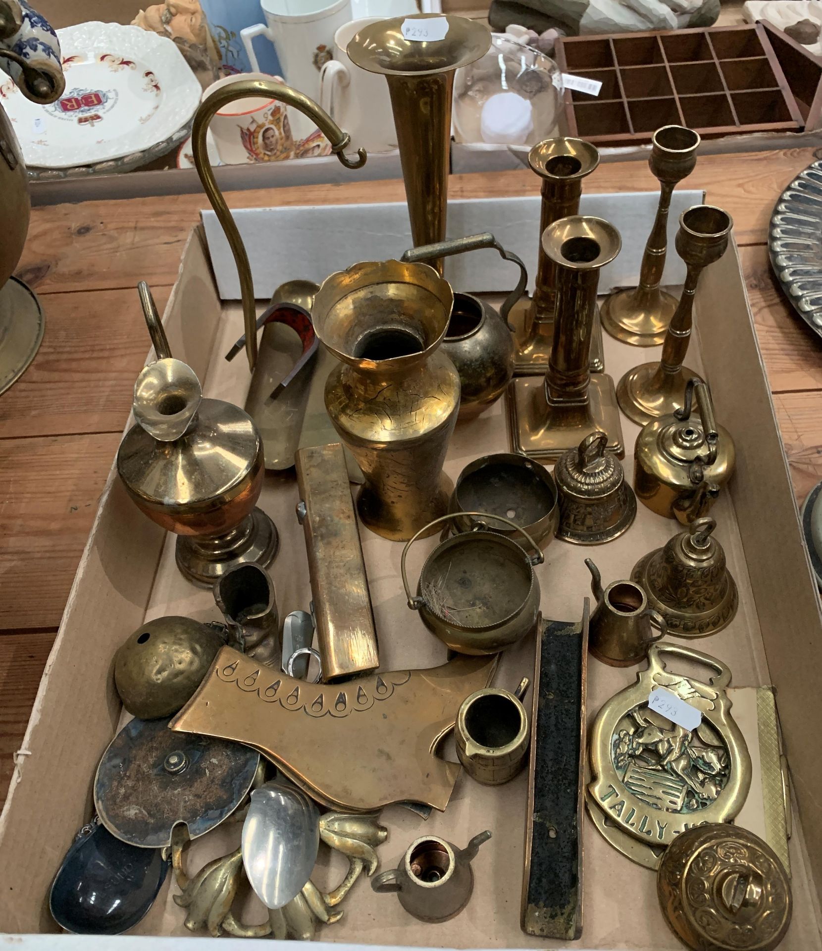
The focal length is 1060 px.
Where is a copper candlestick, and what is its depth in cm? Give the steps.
Pixel: (568, 359)
Edges: (555, 458), (586, 215)
Size in the image = √((586 - 555)² + (458 - 215)²) = 245 px
Real size ≈ 15.6 cm
Distance from the camera = focal length × real size / size in the image = 1060 × 15.6 / 245 = 67.5 cm
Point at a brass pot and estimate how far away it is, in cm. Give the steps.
Pixel: (391, 388)
Edges: (376, 262), (407, 538)
Size in the image = √((407 - 376)² + (538 - 262)²) = 278 px
Real size ≈ 15.7 cm
Distance from the camera = focal length × real size / size in the image = 1060 × 15.7 / 278 = 59.9 cm
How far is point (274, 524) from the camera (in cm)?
68.2
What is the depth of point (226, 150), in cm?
85.8
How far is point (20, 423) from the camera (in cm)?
71.4
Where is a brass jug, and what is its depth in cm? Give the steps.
Pixel: (194, 467)
Edges: (140, 285), (231, 567)
Size in the image = √((231 - 140)² + (567 - 285)²) = 296 px
Real size ≈ 16.7 cm
Distance from the camera = focal length × real size / size in the image = 1060 × 16.7 / 296 = 59.8 cm
